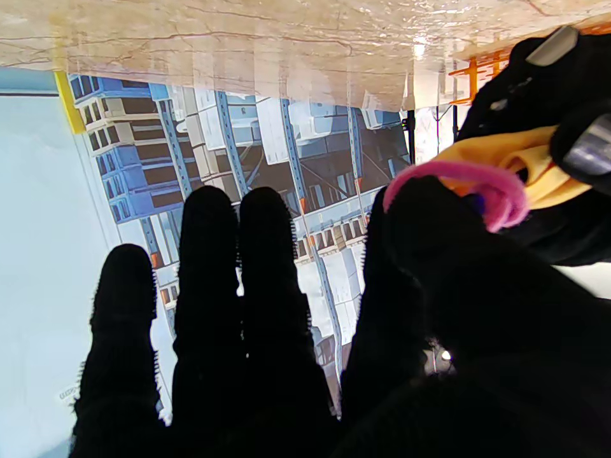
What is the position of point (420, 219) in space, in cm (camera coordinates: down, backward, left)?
(-0.2, -8.2, -2.6)

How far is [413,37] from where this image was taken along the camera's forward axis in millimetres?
360

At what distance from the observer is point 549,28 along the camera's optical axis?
374mm

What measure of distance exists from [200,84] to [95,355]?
43.1 centimetres

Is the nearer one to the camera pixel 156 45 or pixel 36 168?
pixel 156 45

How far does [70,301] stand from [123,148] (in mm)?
186

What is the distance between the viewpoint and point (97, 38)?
27.0cm

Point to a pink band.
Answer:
(457, 185)

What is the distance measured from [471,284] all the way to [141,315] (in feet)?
0.295

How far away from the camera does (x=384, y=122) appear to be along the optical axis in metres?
0.972

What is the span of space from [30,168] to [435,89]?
0.649 meters

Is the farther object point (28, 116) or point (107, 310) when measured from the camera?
point (28, 116)

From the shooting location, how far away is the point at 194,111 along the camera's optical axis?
19.07 inches

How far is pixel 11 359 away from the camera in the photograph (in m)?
0.311

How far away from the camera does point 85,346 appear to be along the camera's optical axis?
1.189 ft

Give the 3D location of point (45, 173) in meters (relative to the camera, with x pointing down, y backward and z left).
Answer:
(-0.058, -0.339, 0.272)

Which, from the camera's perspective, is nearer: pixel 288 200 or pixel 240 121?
pixel 240 121

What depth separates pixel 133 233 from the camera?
15.99 inches
